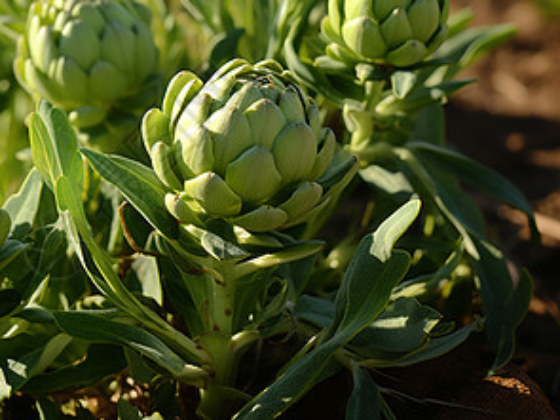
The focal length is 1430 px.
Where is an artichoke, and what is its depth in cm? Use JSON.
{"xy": [243, 149], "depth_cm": 60.4}
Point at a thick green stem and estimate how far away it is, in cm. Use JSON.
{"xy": [221, 348], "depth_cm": 69.1}
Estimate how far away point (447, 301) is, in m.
0.786
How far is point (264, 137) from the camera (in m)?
0.603
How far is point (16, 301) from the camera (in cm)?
67.5
